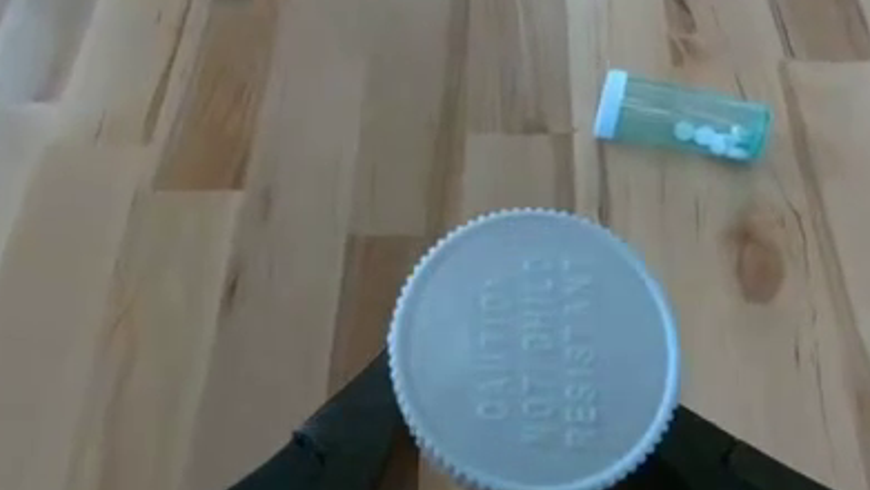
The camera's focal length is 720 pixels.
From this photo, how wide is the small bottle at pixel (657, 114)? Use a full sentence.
Edge to edge, the small bottle at pixel (657, 114) spans 2.3 cm.
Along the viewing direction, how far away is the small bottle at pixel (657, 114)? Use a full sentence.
The small bottle at pixel (657, 114) is at a depth of 27.9 cm.
